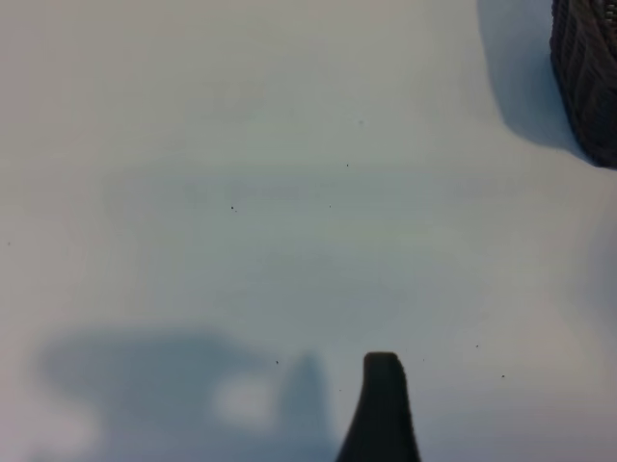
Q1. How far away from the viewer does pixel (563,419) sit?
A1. 22.6 centimetres

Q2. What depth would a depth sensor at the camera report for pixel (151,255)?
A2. 25.6 centimetres

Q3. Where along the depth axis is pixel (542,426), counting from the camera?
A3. 22.4 centimetres

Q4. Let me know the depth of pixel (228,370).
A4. 23.0 centimetres

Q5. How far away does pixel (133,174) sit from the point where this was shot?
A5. 27.9 centimetres

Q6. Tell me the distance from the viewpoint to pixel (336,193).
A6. 27.8 centimetres

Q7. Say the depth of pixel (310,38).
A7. 33.9 centimetres

